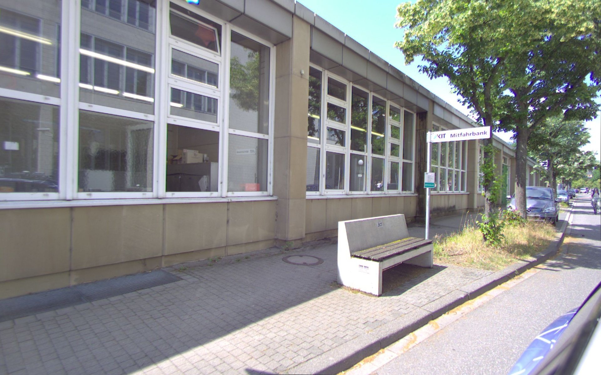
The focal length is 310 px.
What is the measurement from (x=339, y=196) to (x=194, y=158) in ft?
12.2

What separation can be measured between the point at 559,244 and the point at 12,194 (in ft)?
36.2

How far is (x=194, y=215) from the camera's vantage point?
5184 millimetres

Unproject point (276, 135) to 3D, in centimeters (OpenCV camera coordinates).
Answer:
(-43, -99, 661)

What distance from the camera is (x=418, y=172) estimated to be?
1225 centimetres

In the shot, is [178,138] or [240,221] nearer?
[240,221]

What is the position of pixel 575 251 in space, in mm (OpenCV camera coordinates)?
(6838, 1592, 7623)

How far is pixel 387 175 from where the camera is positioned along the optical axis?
10.6 metres

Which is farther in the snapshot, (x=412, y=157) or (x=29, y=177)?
(x=412, y=157)

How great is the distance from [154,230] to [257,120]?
3553mm

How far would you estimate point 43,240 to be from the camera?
3.73 meters

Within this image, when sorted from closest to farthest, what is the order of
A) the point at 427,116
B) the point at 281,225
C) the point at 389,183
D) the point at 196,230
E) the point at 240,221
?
the point at 196,230
the point at 240,221
the point at 281,225
the point at 389,183
the point at 427,116

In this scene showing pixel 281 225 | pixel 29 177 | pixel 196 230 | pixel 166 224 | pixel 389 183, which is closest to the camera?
pixel 29 177

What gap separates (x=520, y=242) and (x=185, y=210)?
7.36m

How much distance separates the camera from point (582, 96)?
31.8 feet

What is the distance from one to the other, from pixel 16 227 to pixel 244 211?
328 centimetres

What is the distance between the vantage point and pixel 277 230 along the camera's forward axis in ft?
21.5

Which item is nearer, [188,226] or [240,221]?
[188,226]

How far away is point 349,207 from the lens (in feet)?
28.4

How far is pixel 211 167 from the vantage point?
6.43 metres

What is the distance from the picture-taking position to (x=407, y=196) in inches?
452

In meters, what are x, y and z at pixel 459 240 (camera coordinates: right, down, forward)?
(3.96, 1.32, 7.56)

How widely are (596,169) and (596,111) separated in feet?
162
